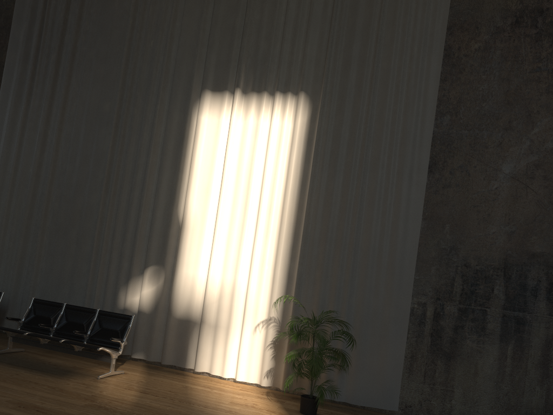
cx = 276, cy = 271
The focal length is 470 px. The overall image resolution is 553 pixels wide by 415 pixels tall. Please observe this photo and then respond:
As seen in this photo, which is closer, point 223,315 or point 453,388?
point 453,388

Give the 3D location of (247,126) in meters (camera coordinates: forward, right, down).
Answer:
(7.28, -0.45, -2.22)

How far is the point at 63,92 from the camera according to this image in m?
8.27

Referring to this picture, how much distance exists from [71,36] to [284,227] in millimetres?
5255

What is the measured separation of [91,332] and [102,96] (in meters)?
4.07

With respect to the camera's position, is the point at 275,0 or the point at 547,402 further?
the point at 275,0

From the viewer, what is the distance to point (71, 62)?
829 cm

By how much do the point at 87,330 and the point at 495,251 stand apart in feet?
18.9

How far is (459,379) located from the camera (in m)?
6.33

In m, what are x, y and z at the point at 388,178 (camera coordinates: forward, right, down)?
(6.62, 1.56, -1.30)

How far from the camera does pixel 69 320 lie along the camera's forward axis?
7.03m

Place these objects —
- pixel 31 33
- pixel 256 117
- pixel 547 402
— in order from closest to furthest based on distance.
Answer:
1. pixel 547 402
2. pixel 256 117
3. pixel 31 33

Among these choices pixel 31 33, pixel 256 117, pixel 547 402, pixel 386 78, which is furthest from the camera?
pixel 31 33

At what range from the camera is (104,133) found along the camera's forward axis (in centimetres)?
803

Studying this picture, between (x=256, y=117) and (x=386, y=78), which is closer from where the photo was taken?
(x=386, y=78)

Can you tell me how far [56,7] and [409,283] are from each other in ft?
25.8

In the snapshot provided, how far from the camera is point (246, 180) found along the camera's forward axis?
7245 millimetres

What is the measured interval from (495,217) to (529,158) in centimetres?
89

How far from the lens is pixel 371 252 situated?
6597mm

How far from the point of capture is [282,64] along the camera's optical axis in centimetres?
717

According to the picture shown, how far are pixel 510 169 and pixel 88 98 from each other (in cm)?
680

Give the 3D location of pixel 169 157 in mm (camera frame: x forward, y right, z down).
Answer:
(7628, -1714, -1835)

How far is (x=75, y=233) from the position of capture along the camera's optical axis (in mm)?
8077
